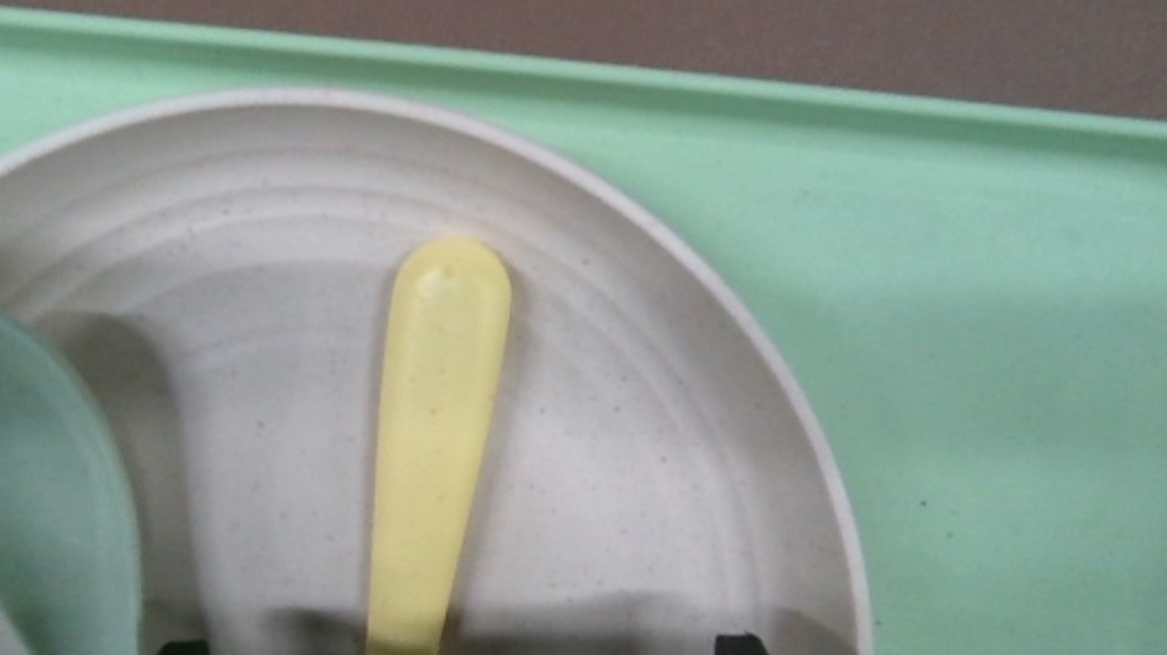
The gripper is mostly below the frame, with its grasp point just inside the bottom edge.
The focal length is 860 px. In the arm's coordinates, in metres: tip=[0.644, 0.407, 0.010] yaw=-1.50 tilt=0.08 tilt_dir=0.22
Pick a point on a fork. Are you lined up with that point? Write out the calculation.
Fork: pixel (418, 537)
Where the gripper would land: (467, 642)
Gap right in the picture: about -0.007 m
Gap up in the picture: about 0.025 m
Picture right, in the arm's axes = (cos(yaw), sin(yaw)) = (cos(-1.50), sin(-1.50)) = (0.071, -0.997)
Picture up, in the arm's axes = (-sin(yaw), cos(yaw)) = (0.997, 0.071)
Move = gap right * picture right + gap up * picture up = -0.007 * (0.071, -0.997) + 0.025 * (0.997, 0.071) = (0.024, 0.009) m
New position = tip + move = (0.644, 0.407) + (0.024, 0.009) = (0.668, 0.416) m
Length of the move = sqrt(0.024^2 + 0.009^2) = 0.026 m
Lined up (within 0.02 m)? 0.026 >= 0.02, so no
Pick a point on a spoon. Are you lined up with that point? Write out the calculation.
Spoon: pixel (1, 470)
Where the gripper would land: (467, 642)
Gap right in the picture: about -0.078 m
Gap up in the picture: about 0.040 m
Picture right, in the arm's axes = (cos(yaw), sin(yaw)) = (cos(-1.50), sin(-1.50)) = (0.071, -0.997)
Picture up, in the arm's axes = (-sin(yaw), cos(yaw)) = (0.997, 0.071)
Move = gap right * picture right + gap up * picture up = -0.078 * (0.071, -0.997) + 0.040 * (0.997, 0.071) = (0.034, 0.081) m
New position = tip + move = (0.644, 0.407) + (0.034, 0.081) = (0.678, 0.488) m
Length of the move = sqrt(0.034^2 + 0.081^2) = 0.088 m
Lined up (within 0.02 m)? 0.088 >= 0.02, so no
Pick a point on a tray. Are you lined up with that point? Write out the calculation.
Tray: pixel (1044, 382)
Where the gripper would land: (467, 642)
Gap right in the picture: about 0.117 m
Gap up in the picture: about 0.050 m
Picture right, in the arm's axes = (cos(yaw), sin(yaw)) = (cos(-1.50), sin(-1.50)) = (0.071, -0.997)
Picture up, in the arm's axes = (-sin(yaw), cos(yaw)) = (0.997, 0.071)
Move = gap right * picture right + gap up * picture up = 0.117 * (0.071, -0.997) + 0.050 * (0.997, 0.071) = (0.058, -0.113) m
New position = tip + move = (0.644, 0.407) + (0.058, -0.113) = (0.702, 0.294) m
Length of the move = sqrt(0.058^2 + (-0.113)^2) = 0.127 m
Lined up (within 0.02 m)? 0.127 >= 0.02, so no
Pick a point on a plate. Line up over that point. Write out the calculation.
Plate: pixel (693, 495)
Where the gripper would land: (467, 642)
Gap right in the picture: about 0.045 m
Gap up in the picture: about 0.029 m
Picture right, in the arm's axes = (cos(yaw), sin(yaw)) = (cos(-1.50), sin(-1.50)) = (0.071, -0.997)
Picture up, in the arm's axes = (-sin(yaw), cos(yaw)) = (0.997, 0.071)
Move = gap right * picture right + gap up * picture up = 0.045 * (0.071, -0.997) + 0.029 * (0.997, 0.071) = (0.032, -0.043) m
New position = tip + move = (0.644, 0.407) + (0.032, -0.043) = (0.676, 0.364) m
Length of the move = sqrt(0.032^2 + (-0.043)^2) = 0.054 m
Lined up before moving (within 0.02 m)? 0.054 >= 0.02, so no
